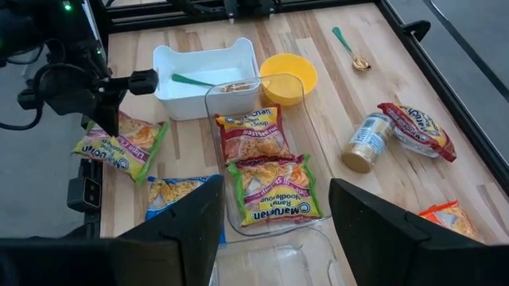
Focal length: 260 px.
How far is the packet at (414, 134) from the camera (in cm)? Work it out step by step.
Actual size ≈ 6.9 cm
Edges: (409, 148), (424, 114)
Apparent size = √((424 - 409)² + (148 - 114)²) = 37 px
Distance from the camera = focal length × actual size / apparent size = 260 × 6.9 / 37 = 48.5 cm
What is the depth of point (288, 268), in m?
0.41
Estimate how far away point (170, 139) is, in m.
0.51
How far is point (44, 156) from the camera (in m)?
1.37
